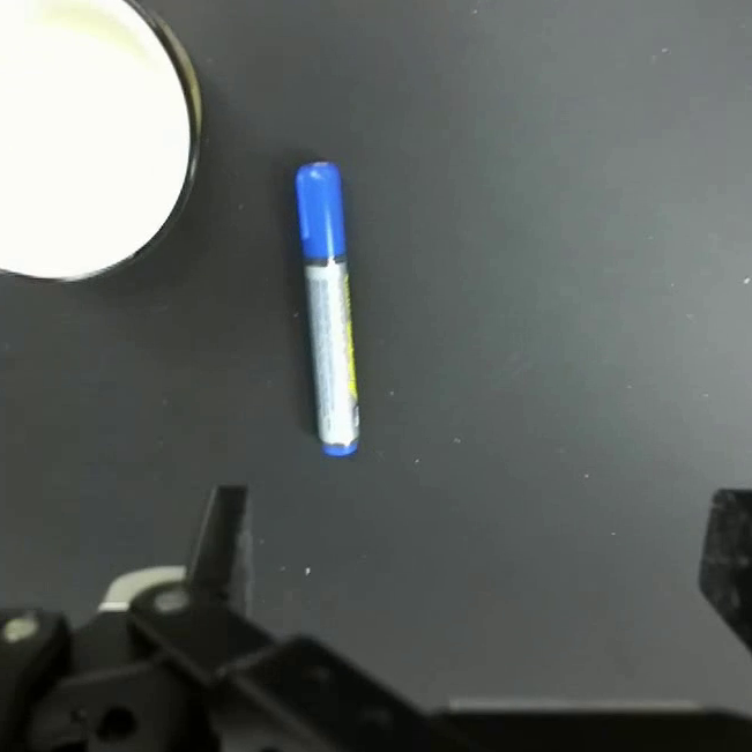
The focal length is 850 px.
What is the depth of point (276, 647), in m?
0.10
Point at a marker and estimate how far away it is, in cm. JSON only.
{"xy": [317, 180], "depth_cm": 32.9}
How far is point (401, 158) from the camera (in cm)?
34.7
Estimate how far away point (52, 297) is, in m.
0.36
